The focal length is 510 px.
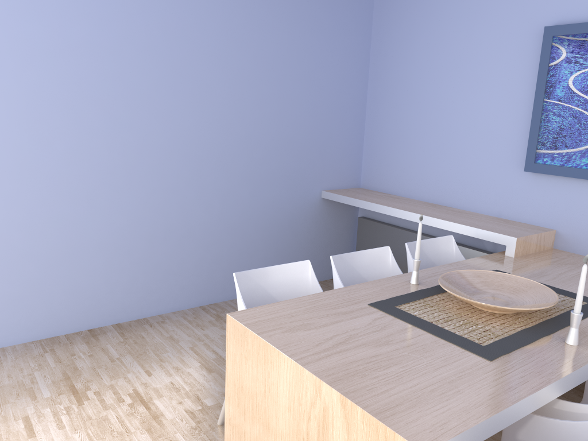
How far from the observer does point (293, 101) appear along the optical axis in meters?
4.08

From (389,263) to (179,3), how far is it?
2186 millimetres

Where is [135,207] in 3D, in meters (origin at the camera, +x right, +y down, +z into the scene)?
(-1.08, -0.09, 3.48)

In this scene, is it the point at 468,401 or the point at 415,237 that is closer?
the point at 468,401

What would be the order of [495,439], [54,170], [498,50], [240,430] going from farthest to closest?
[498,50] > [54,170] > [495,439] > [240,430]

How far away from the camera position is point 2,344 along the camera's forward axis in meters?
3.16

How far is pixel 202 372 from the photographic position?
9.75 feet

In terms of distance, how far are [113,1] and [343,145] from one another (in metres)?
2.16

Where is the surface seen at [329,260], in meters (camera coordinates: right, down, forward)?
(0.33, 0.37, 4.67)

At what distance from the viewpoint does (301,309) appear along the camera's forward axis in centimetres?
211

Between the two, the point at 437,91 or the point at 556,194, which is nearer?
the point at 556,194

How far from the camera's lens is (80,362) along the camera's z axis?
3.03 m

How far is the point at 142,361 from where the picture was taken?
3.07 metres

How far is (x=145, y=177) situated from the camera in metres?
3.48

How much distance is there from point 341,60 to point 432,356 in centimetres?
312

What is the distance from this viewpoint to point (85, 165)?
127 inches

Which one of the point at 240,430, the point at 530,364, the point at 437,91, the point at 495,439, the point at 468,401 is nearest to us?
the point at 468,401

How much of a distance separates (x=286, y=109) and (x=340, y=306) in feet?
7.49

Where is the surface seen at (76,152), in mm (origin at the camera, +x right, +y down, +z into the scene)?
(-1361, -426, 3190)

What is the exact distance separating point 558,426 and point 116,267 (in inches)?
111

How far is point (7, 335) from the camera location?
3.16m

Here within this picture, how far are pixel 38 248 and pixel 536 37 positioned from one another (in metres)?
3.43

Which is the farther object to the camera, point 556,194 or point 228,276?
point 228,276
